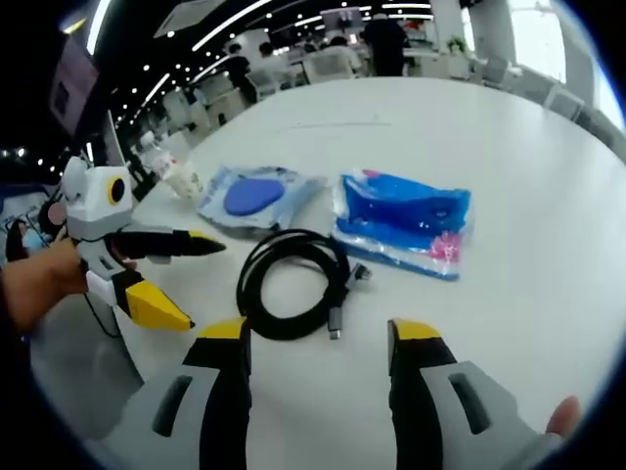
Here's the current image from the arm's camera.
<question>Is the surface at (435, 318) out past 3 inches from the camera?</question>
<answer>Yes.</answer>
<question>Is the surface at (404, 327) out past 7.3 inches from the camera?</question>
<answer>No.</answer>
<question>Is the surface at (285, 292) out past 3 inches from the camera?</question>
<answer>Yes.</answer>
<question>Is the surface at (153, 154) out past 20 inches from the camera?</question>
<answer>No.</answer>
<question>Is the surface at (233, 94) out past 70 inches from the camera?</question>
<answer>Yes.</answer>
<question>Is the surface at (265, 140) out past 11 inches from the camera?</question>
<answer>Yes.</answer>
